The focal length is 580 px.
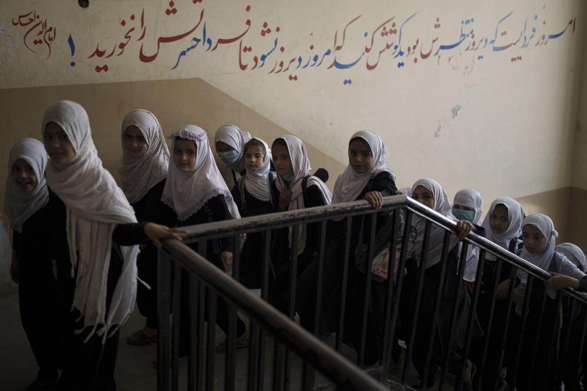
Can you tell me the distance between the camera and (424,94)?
5723 millimetres

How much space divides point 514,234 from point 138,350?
229 centimetres

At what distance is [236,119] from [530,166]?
4.01m

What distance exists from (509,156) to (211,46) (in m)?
3.91

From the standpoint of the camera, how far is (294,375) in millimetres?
2902

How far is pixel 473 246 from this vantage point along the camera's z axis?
10.6 feet

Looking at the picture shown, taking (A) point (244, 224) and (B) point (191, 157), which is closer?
(A) point (244, 224)

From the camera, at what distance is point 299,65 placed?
191 inches

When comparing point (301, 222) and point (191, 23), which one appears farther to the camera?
point (191, 23)

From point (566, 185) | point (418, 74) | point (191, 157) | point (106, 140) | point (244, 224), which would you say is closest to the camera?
point (244, 224)

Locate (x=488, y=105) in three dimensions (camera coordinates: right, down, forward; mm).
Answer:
(2112, -981, 6328)

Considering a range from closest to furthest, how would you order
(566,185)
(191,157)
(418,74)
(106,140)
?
(191,157) → (106,140) → (418,74) → (566,185)

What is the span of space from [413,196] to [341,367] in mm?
2568

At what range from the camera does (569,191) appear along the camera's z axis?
7.36 m

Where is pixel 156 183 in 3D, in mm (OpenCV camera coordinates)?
(-730, -63, 3107)

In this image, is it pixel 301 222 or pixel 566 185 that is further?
pixel 566 185

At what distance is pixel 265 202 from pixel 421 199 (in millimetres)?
944

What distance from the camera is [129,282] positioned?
6.94ft

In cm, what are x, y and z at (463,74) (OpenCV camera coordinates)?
(175, -125, 602)

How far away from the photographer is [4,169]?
3787 mm

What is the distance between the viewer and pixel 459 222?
2344 millimetres

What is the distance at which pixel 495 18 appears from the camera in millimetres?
6125

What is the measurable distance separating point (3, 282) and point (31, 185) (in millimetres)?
1674
